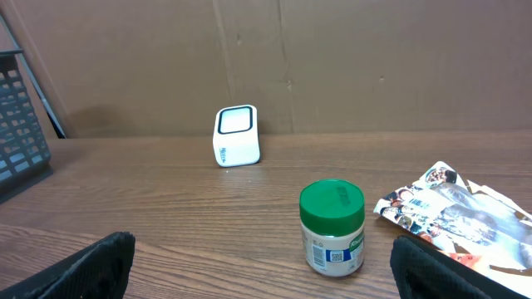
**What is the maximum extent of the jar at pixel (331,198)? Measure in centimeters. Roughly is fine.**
10 cm

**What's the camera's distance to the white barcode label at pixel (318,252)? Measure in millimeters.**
273 mm

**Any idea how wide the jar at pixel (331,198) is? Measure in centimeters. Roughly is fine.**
6 cm

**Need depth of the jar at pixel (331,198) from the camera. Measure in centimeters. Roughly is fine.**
27 cm

